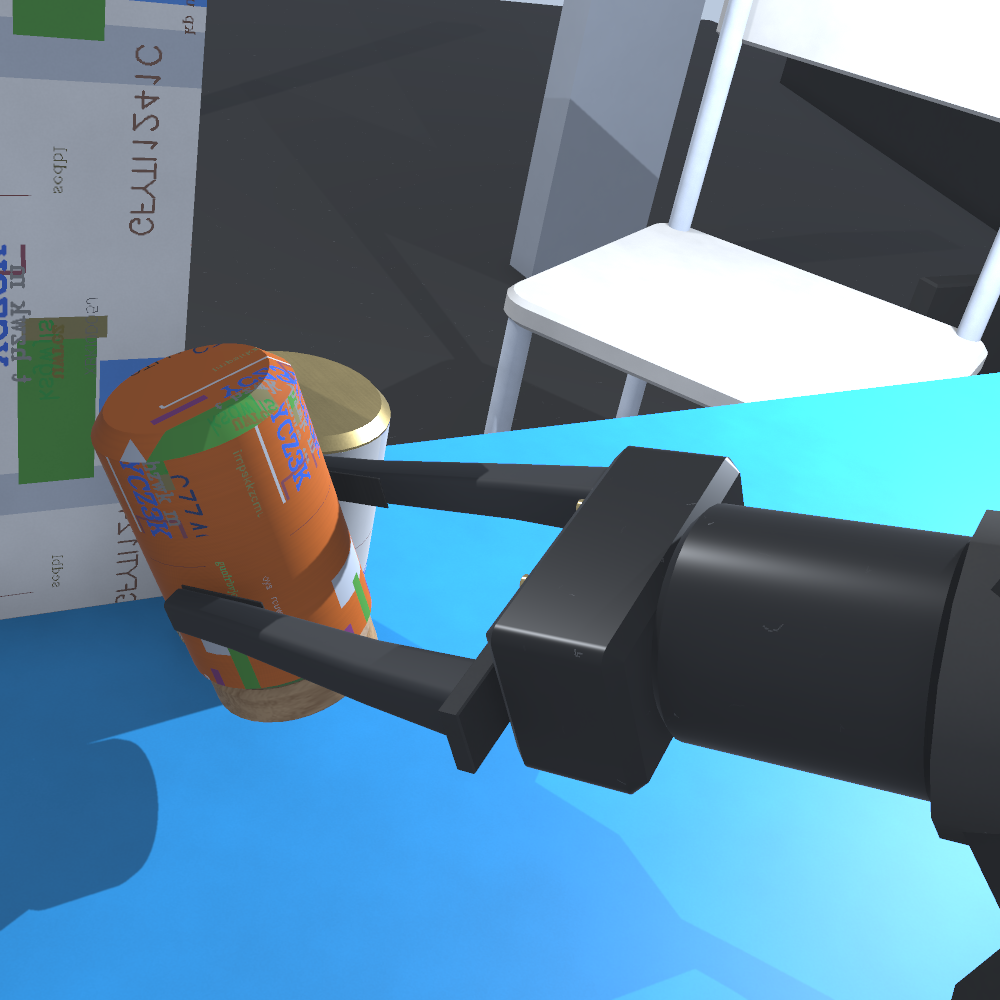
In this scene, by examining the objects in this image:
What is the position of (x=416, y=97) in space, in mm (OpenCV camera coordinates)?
(-248, -1197, 3691)

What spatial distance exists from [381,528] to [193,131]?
227 mm

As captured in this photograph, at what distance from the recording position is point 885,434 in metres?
0.794

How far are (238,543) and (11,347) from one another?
0.126 m

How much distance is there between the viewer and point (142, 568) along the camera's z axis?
0.504m

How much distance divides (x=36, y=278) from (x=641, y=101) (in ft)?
7.332

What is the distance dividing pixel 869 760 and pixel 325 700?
19.3 centimetres

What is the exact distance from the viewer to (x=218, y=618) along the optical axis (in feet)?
1.188

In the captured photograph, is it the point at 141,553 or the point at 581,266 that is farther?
the point at 581,266

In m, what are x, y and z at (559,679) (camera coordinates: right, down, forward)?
(0.014, 0.043, 0.298)

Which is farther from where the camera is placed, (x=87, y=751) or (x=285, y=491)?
(x=87, y=751)

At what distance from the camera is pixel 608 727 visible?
0.985 feet

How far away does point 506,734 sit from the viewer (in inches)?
19.12

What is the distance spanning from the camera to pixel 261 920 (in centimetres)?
39.1

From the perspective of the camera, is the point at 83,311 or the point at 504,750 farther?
the point at 504,750

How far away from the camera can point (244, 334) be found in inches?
83.86

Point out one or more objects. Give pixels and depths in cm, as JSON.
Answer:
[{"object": "jar", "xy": [235, 507], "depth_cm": 36.3}]

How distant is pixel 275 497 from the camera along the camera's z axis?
0.369m
